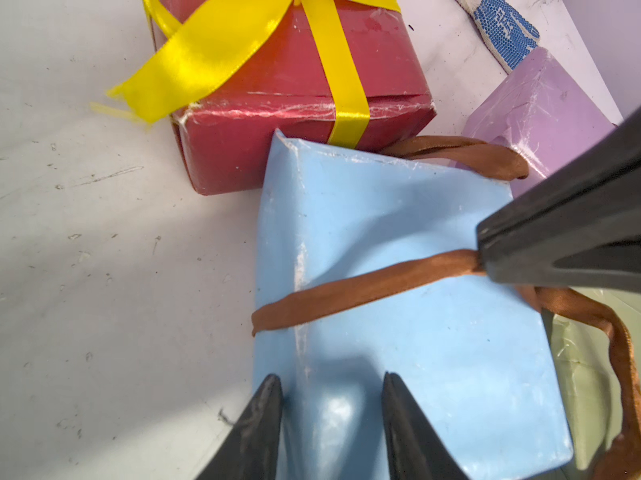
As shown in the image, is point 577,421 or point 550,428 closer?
point 550,428

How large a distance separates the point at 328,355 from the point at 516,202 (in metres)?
0.071

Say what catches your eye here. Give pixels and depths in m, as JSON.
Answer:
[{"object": "light blue box", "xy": [395, 249], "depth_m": 0.111}, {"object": "brown ribbon", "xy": [353, 291], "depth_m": 0.093}]

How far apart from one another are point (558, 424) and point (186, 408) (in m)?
0.177

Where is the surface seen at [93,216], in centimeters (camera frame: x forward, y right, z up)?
(14.9, -11.9, 1.2)

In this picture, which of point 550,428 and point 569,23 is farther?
point 569,23

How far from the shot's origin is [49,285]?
0.447ft

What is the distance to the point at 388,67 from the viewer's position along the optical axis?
0.473 feet

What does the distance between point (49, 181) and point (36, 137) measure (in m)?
0.024

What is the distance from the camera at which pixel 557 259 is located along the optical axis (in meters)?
0.068

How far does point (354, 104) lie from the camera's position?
13.0 centimetres

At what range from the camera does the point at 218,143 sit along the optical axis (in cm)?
11.7

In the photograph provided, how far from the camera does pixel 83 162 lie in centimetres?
15.4

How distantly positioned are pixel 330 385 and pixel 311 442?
1.5 centimetres

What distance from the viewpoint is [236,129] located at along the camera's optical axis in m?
0.113

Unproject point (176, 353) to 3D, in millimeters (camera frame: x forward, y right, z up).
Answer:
(146, -74, -55)

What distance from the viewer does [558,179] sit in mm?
65
